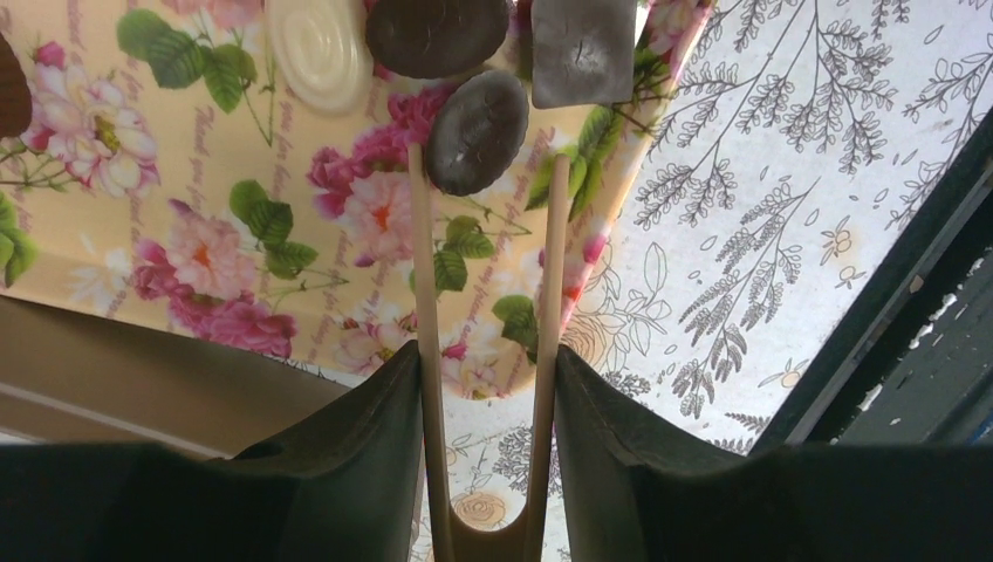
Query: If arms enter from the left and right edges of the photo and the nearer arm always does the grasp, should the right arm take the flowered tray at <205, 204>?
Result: No.
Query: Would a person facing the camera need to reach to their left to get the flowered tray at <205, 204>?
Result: No.
